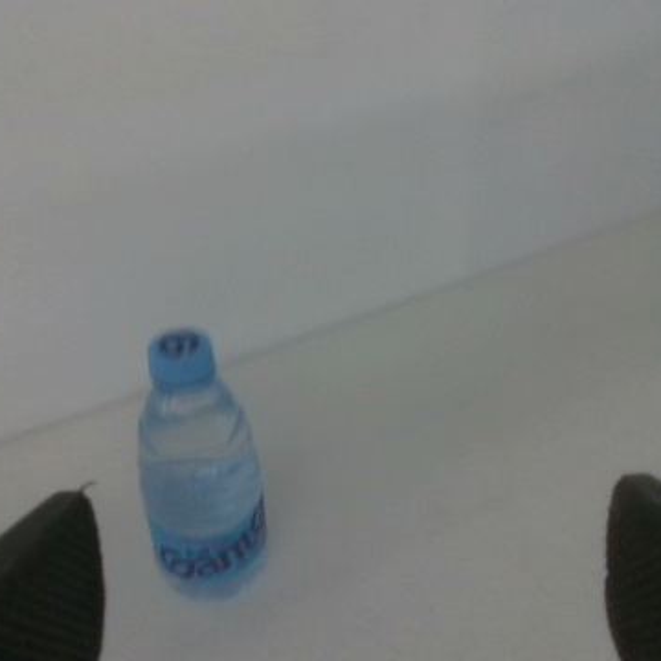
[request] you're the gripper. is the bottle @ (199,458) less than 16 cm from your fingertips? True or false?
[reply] False.
